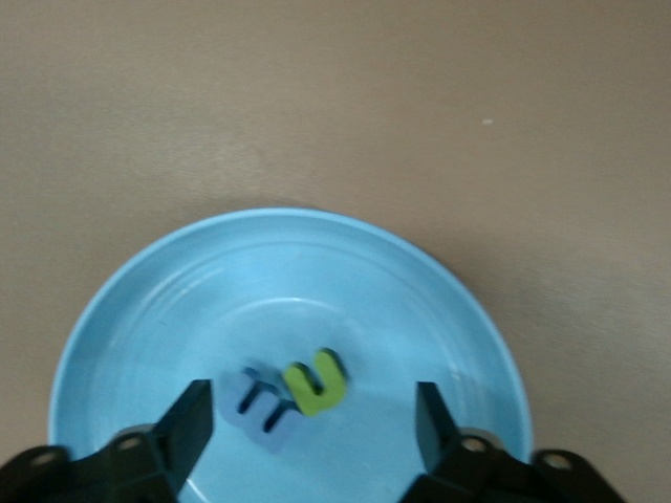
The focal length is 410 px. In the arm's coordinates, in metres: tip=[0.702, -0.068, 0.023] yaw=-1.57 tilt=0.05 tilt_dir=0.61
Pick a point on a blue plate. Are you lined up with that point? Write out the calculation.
Blue plate: pixel (137, 315)
Going straight down, the gripper lands at: (316, 395)
Offset right in the image ≈ -0.078 m
Offset up in the image ≈ 0.037 m
Image right, in the arm's axes = (cos(yaw), sin(yaw)) = (cos(-1.57), sin(-1.57)) = (0.001, -1.000)
Image up, in the arm's axes = (-sin(yaw), cos(yaw)) = (1.000, 0.001)
Move = offset right * image right + offset up * image up = -0.078 * (0.001, -1.000) + 0.037 * (1.000, 0.001) = (0.037, 0.078) m
New position = tip + move = (0.702, -0.068) + (0.037, 0.078) = (0.739, 0.010) m
Distance to move = sqrt(0.037^2 + 0.078^2) = 0.086 m
Lined up (within 0.02 m)? 0.086 >= 0.02, so no
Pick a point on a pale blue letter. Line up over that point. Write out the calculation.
Pale blue letter: pixel (254, 402)
Going straight down, the gripper lands at: (316, 395)
Offset right in the image ≈ -0.028 m
Offset up in the image ≈ -0.004 m
Image right, in the arm's axes = (cos(yaw), sin(yaw)) = (cos(-1.57), sin(-1.57)) = (0.001, -1.000)
Image up, in the arm's axes = (-sin(yaw), cos(yaw)) = (1.000, 0.001)
Move = offset right * image right + offset up * image up = -0.028 * (0.001, -1.000) + (-0.004) * (1.000, 0.001) = (-0.004, 0.028) m
New position = tip + move = (0.702, -0.068) + (-0.004, 0.028) = (0.698, -0.040) m
Distance to move = sqrt((-0.004)^2 + 0.028^2) = 0.028 m
Lined up before moving (within 0.02 m)? 0.028 >= 0.02, so no
